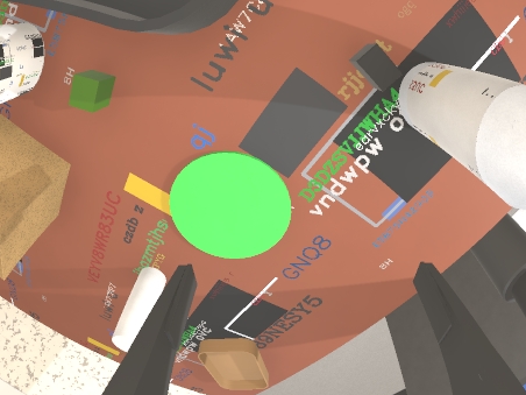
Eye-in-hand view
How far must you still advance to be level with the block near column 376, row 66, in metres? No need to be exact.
Estimated 0.10 m.
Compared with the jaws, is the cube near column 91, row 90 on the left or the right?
Easy: left.
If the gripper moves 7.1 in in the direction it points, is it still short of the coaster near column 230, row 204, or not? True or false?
false
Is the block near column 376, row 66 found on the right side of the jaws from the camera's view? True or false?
true
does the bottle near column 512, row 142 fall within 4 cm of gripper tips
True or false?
false
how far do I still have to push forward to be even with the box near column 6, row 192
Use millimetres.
43 mm ahead.
